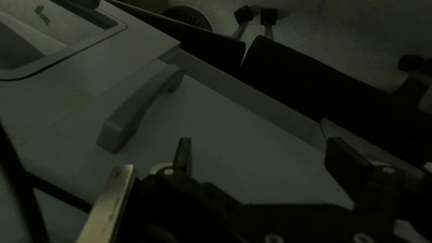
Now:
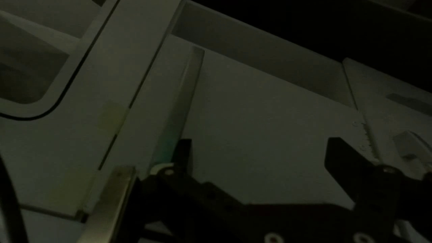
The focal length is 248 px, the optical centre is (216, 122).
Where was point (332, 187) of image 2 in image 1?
hidden
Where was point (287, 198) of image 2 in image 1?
hidden
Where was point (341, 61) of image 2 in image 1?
[318, 121]
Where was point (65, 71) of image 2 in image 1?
[47, 58]
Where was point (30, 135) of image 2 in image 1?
out of view
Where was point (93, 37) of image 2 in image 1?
[85, 46]
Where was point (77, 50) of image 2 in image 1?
[66, 49]
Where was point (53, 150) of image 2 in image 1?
[4, 104]
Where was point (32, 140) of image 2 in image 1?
out of view
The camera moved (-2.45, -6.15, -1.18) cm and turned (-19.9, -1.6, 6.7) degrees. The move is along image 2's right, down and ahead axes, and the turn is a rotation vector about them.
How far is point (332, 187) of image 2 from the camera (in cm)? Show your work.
Match in image 1: hidden, so can't triangulate
Estimated depth ≈ 21.3 cm
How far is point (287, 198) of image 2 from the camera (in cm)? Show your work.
Match in image 1: hidden, so can't triangulate
Estimated depth ≈ 19.3 cm
